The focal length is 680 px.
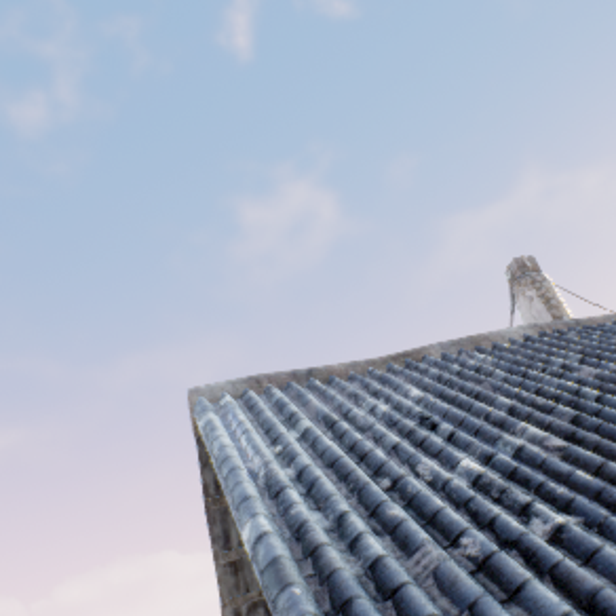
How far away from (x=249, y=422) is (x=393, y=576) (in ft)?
8.65

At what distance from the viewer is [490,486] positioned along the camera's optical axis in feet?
10.7

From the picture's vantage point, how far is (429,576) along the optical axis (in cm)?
260

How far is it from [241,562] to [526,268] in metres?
7.54

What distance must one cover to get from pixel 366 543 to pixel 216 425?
90.2 inches

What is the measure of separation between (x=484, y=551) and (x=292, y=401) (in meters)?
3.08

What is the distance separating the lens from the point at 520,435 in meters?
3.97

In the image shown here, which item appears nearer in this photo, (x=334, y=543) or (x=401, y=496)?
(x=334, y=543)

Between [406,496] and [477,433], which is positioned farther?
[477,433]

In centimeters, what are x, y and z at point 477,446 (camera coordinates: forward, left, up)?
(381, -99, -81)

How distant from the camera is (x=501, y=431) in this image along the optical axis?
4.13m

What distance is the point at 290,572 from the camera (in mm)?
2736

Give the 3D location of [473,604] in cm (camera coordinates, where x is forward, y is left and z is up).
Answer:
(231, -58, -104)

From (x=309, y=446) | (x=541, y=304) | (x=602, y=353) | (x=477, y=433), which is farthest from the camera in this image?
(x=541, y=304)

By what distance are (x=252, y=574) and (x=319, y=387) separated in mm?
2026

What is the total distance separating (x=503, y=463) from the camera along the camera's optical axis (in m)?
3.52

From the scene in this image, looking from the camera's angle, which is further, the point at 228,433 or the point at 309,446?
the point at 228,433

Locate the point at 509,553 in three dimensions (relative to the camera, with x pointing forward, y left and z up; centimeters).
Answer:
(267, -83, -101)

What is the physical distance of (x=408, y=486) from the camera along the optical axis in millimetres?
3376

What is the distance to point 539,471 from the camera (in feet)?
11.3

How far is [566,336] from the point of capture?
245 inches

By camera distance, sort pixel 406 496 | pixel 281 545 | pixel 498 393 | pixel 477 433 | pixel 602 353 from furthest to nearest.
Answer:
pixel 602 353, pixel 498 393, pixel 477 433, pixel 406 496, pixel 281 545

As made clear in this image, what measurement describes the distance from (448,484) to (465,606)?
103cm
